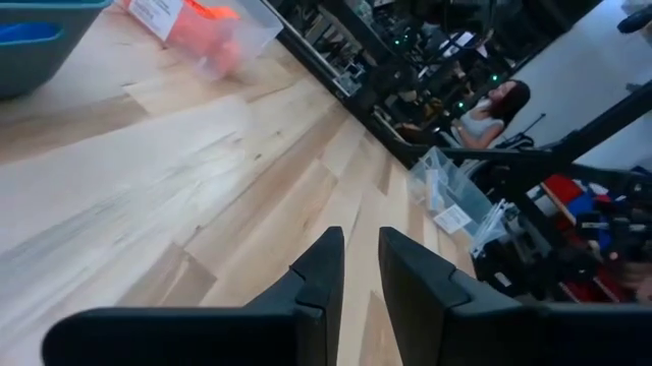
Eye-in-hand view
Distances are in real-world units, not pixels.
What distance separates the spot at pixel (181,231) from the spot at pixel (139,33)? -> 25.6 cm
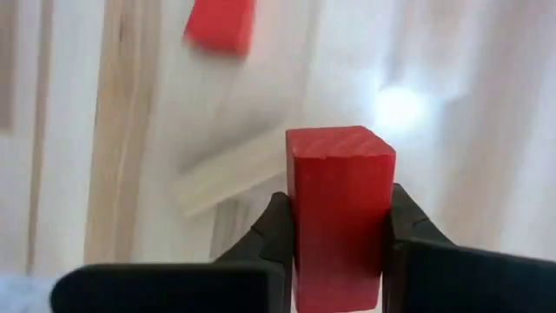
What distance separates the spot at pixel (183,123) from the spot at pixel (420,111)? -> 14.8 cm
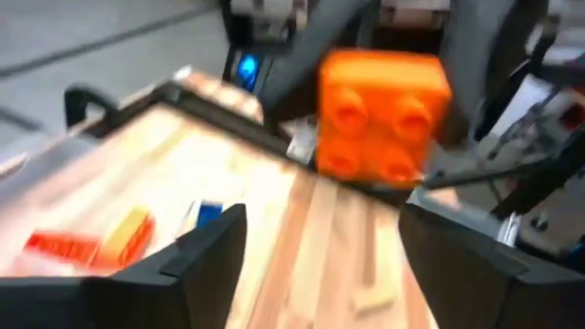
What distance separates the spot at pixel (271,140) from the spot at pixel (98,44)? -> 250.7 cm
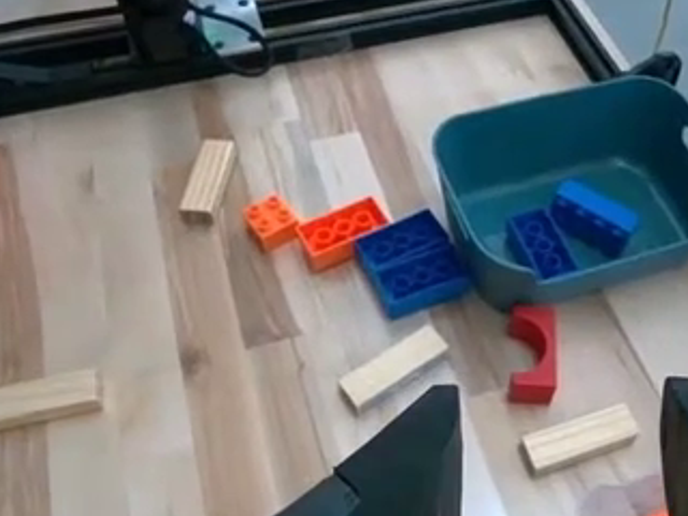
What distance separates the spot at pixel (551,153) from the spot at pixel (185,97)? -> 33.6 cm
